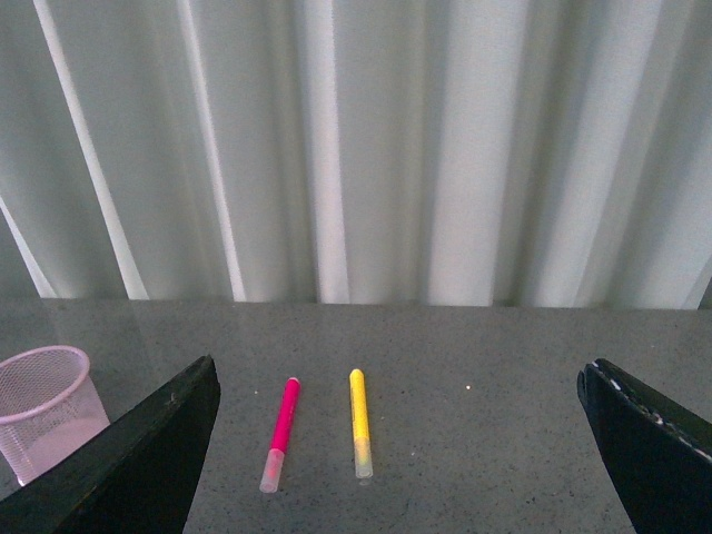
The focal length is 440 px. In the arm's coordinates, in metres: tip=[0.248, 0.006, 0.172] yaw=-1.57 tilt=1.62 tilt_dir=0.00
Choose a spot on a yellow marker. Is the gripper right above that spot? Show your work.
Yellow marker: at (359, 414)
Where the gripper would land: below the image
Offset right in the image: about -0.013 m
Offset up in the image: about 0.258 m
Image right, in the arm's axes = (cos(yaw), sin(yaw)) = (cos(-1.57), sin(-1.57)) = (0.001, -1.000)
Image up, in the arm's axes = (-sin(yaw), cos(yaw)) = (1.000, 0.001)
Move = offset right * image right + offset up * image up = -0.013 * (0.001, -1.000) + 0.258 * (1.000, 0.001) = (0.258, 0.013) m
New position = tip + move = (0.248, 0.006) + (0.258, 0.013) = (0.506, 0.019) m
Distance to move = sqrt(0.258^2 + 0.013^2) = 0.258 m
Lined up (within 0.02 m)? 0.258 >= 0.02, so no
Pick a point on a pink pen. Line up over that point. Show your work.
Pink pen: at (280, 439)
Where the gripper would land: below the image
Offset right in the image: about -0.090 m
Offset up in the image: about 0.226 m
Image right, in the arm's axes = (cos(yaw), sin(yaw)) = (cos(-1.57), sin(-1.57)) = (0.001, -1.000)
Image up, in the arm's axes = (-sin(yaw), cos(yaw)) = (1.000, 0.001)
Move = offset right * image right + offset up * image up = -0.090 * (0.001, -1.000) + 0.226 * (1.000, 0.001) = (0.226, 0.090) m
New position = tip + move = (0.248, 0.006) + (0.226, 0.090) = (0.474, 0.096) m
Distance to move = sqrt(0.226^2 + 0.090^2) = 0.243 m
Lined up already (within 0.02 m)? 0.243 >= 0.02, so no
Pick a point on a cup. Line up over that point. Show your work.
Cup: at (52, 412)
Where the gripper would land: below the image
Offset right in the image: about -0.247 m
Offset up in the image: about 0.170 m
Image right, in the arm's axes = (cos(yaw), sin(yaw)) = (cos(-1.57), sin(-1.57)) = (0.001, -1.000)
Image up, in the arm's axes = (-sin(yaw), cos(yaw)) = (1.000, 0.001)
Move = offset right * image right + offset up * image up = -0.247 * (0.001, -1.000) + 0.170 * (1.000, 0.001) = (0.170, 0.247) m
New position = tip + move = (0.248, 0.006) + (0.170, 0.247) = (0.418, 0.253) m
Distance to move = sqrt(0.170^2 + 0.247^2) = 0.300 m
Lined up already (within 0.02 m)? 0.300 >= 0.02, so no
